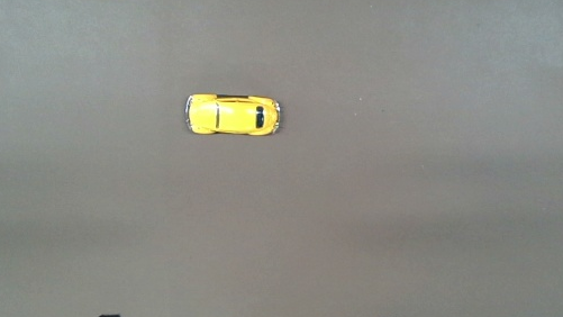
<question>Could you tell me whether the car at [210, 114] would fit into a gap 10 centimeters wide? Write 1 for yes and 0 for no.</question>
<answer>1</answer>
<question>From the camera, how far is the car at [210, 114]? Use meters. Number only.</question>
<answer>0.508</answer>
